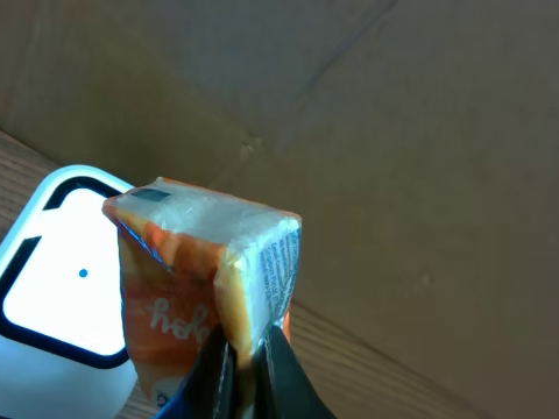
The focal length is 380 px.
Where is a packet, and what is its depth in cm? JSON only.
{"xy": [211, 244], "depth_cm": 8.6}
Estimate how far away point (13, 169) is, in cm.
26.9
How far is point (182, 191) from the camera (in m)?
0.114
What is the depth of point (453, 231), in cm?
28.8
